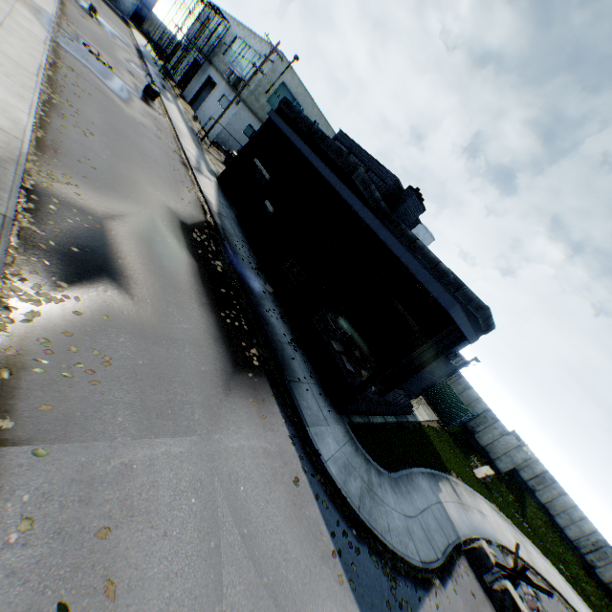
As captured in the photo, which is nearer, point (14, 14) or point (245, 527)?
point (245, 527)

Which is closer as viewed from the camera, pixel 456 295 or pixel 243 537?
pixel 243 537

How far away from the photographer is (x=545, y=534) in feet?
88.8

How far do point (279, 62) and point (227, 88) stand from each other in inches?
270

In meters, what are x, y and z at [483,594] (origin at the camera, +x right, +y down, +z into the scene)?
(6.80, 11.06, 11.73)

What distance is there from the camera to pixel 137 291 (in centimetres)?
824

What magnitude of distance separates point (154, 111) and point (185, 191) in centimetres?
1129

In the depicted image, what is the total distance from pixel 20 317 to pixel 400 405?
15.3 metres

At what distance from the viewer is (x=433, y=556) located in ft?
34.2

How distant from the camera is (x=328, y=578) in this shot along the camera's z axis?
6793 millimetres

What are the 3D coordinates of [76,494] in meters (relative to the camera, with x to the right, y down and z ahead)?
(-3.31, 2.73, 4.42)

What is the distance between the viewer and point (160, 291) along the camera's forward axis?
354 inches

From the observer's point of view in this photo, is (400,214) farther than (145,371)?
Yes

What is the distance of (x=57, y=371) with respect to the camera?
5344 millimetres

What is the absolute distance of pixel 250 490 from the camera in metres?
6.76

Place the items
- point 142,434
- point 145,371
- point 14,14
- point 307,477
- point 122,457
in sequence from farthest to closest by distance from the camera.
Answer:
point 14,14 → point 307,477 → point 145,371 → point 142,434 → point 122,457

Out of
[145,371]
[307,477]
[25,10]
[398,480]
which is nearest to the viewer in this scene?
[145,371]

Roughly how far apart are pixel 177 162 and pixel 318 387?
1587 cm

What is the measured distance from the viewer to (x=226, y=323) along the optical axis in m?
10.6

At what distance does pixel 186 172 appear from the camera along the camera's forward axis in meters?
18.6

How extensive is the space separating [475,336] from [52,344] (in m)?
13.8

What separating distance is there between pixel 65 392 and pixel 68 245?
4.09 meters

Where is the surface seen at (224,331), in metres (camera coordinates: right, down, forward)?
(-2.72, 0.84, 10.16)
